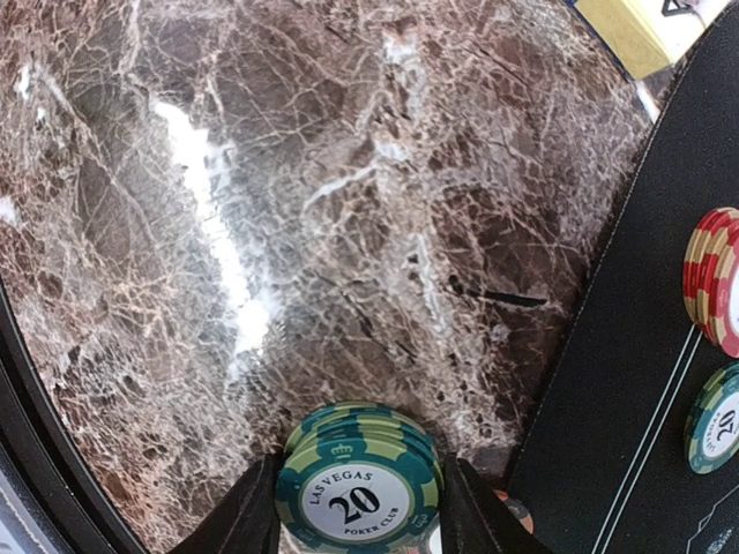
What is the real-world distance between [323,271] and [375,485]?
0.167 feet

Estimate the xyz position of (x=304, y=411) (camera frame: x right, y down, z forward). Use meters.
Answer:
(-0.014, 0.034, 0.097)

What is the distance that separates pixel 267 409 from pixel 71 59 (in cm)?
11.6

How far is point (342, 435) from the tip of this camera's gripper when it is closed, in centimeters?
2.1

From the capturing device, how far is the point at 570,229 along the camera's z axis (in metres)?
0.09

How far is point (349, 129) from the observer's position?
0.09 m

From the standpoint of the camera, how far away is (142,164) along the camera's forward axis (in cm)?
8.8

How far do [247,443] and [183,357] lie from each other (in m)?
0.03

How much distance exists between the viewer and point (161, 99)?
0.279ft

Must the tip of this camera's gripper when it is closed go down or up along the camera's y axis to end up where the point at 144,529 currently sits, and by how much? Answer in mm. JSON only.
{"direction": "down", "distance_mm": 37}

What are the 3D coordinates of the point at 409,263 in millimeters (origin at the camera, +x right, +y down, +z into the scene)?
(12, -3, 91)

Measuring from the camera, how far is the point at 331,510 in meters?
0.08

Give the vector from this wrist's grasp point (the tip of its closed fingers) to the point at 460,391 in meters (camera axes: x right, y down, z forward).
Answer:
(0.025, -0.023, 0.003)

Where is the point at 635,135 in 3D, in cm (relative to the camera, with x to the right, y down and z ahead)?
(7.5, -3.9, 8.5)

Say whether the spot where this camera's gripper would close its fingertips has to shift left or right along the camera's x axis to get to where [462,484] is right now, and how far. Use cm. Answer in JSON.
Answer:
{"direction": "right", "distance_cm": 2.3}

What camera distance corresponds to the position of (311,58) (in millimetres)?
84

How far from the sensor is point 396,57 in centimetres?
8.4

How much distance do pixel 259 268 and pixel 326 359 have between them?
1.07 inches

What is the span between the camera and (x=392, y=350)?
0.310 feet

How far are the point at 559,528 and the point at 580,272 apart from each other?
0.09 meters

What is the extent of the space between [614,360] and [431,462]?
59 mm

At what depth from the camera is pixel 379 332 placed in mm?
94
